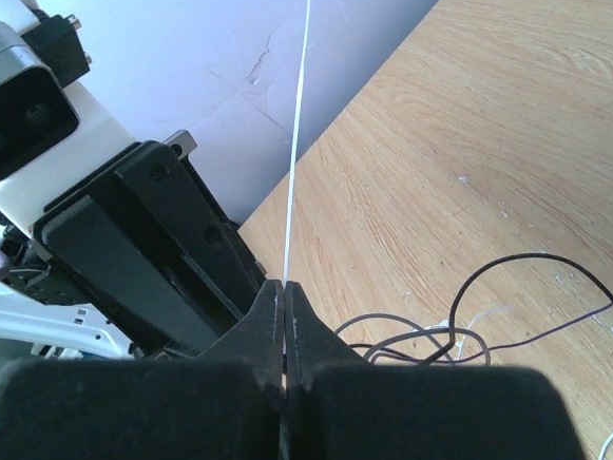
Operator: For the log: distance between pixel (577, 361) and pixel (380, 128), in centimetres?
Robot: ~38.0 cm
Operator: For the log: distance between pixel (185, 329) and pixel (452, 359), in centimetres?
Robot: ~26.7 cm
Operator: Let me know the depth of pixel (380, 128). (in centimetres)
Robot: ~57.5 cm
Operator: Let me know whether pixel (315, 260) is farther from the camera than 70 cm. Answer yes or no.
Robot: no
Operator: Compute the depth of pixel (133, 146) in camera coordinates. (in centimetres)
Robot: ~16.5 cm
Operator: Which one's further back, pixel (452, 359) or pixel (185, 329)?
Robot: pixel (452, 359)
